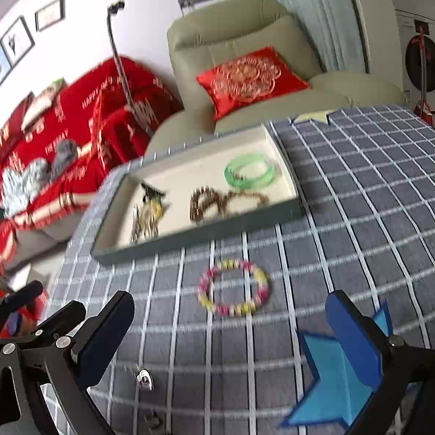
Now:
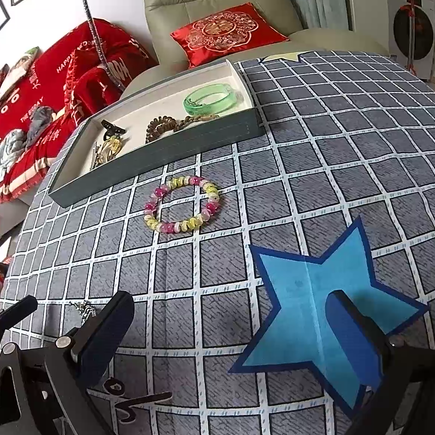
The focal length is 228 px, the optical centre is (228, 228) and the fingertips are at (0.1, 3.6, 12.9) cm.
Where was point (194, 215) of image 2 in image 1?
[246, 300]
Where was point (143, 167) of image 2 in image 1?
[190, 242]
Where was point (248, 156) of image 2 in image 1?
[291, 241]
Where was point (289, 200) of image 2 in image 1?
[328, 287]
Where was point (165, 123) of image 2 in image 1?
[208, 196]
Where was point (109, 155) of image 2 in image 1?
[152, 221]
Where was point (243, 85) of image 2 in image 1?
[280, 154]
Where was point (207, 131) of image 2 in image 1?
[253, 217]
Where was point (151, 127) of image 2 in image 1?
[194, 200]
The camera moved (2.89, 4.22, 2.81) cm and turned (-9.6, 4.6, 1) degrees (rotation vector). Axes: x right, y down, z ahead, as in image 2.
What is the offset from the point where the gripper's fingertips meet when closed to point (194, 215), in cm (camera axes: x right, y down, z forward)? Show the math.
Same point in image 1: (246, 300)
Lens distortion: small
Without the rotation = (246, 300) rotated by (9.6, -4.6, -1) degrees = (228, 259)
Parallax in y = 259 − 215 = 44 px
Pixels from centre = 259 − 228 = 31 px
Depth = (focal length × move down − pixels from centre × move ahead) / parallax = (228 × 4.22 − 31 × 2.81) / 44 = (962.16 − 87.11) / 44 = 875.05 / 44 = 19.9 cm
Right of the camera = (x − centre x) × depth / focal length = (194 − 228) × 19.9 / 228 = -3.0 cm
Down from the camera = (y − centre y) × depth / focal length = (215 − 228) × 19.9 / 228 = -1.1 cm
Offset = (right, down, depth) − fingertips = (-3.0, -1.1, 19.9) − (0.1, 3.6, 12.9) = (-3.1, -4.7, 7.0) cm
Between the fingers? no
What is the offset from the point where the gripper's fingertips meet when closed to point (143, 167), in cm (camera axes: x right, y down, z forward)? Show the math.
Same point in image 1: (190, 242)
Lens distortion: too large to triangulate
Estimated depth ≈ 23.5 cm
Right of the camera ≈ -9.5 cm
Down from the camera ≈ -6.8 cm
Offset = (right, down, depth) − fingertips = (-9.5, -6.8, 23.5) − (0.1, 3.6, 12.9) = (-9.6, -10.4, 10.6) cm
Between the fingers? no
